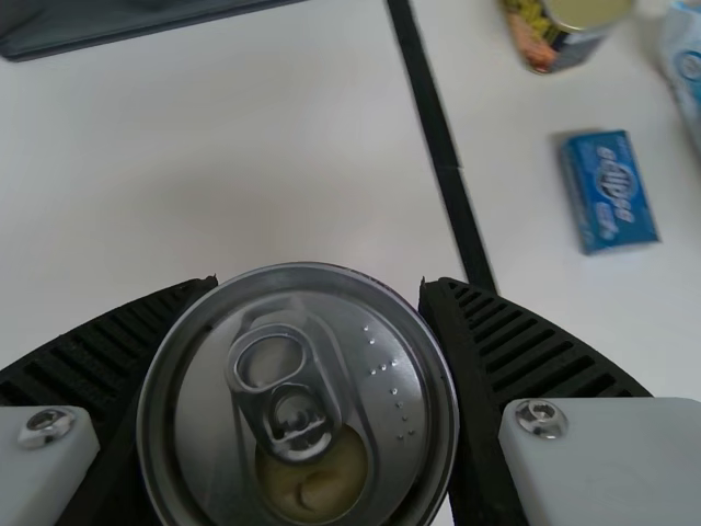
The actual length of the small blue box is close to 0.078 m.
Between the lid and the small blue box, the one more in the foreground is the lid.
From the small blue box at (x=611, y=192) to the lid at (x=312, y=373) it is 0.266 m.
